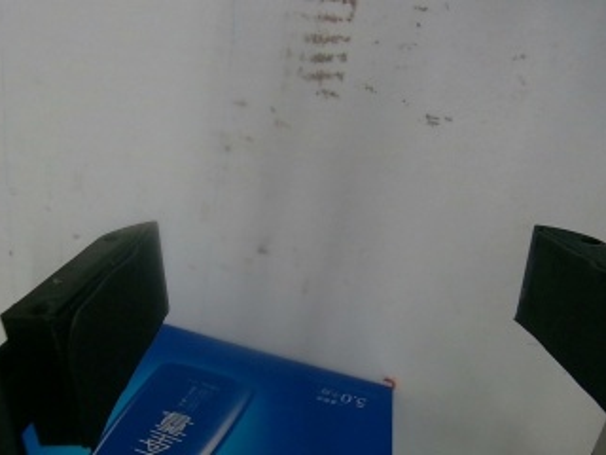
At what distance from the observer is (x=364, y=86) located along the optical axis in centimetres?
25.9

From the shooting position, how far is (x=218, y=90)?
278 millimetres

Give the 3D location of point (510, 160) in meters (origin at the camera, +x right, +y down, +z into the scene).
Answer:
(0.128, -0.041, 0.253)

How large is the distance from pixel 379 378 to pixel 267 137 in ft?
0.62

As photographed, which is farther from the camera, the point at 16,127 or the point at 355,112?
the point at 16,127

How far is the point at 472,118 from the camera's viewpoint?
0.825ft

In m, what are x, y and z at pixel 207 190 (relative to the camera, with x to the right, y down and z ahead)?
(-0.069, -0.027, 0.295)

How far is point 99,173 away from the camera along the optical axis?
0.31 m

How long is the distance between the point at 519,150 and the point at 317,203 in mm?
130

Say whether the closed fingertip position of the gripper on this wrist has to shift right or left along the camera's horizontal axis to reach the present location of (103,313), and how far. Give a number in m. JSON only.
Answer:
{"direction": "left", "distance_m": 0.045}

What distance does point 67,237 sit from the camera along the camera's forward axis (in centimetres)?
32.8

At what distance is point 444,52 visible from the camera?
0.808 feet

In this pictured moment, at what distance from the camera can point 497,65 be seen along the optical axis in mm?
243

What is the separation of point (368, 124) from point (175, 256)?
0.17m

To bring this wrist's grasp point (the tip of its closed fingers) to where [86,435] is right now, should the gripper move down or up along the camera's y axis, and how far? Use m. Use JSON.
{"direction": "down", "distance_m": 0.027}

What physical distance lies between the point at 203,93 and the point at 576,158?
24.0 centimetres

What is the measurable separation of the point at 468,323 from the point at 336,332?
0.301ft

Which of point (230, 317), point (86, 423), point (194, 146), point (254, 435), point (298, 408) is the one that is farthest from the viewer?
point (230, 317)

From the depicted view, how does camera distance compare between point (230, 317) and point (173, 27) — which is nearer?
point (173, 27)

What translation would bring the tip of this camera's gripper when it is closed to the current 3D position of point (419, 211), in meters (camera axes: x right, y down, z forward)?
(0.067, -0.018, 0.156)

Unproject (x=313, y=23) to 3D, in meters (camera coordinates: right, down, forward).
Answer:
(0.006, -0.127, 0.257)

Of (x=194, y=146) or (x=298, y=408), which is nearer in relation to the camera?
(x=298, y=408)

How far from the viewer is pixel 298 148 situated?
27.6 centimetres

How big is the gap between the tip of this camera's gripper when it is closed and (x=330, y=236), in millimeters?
172

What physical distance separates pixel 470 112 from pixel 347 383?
0.655 feet

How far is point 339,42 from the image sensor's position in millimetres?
256

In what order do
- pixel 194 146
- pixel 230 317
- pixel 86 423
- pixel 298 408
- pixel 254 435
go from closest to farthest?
pixel 86 423
pixel 254 435
pixel 298 408
pixel 194 146
pixel 230 317
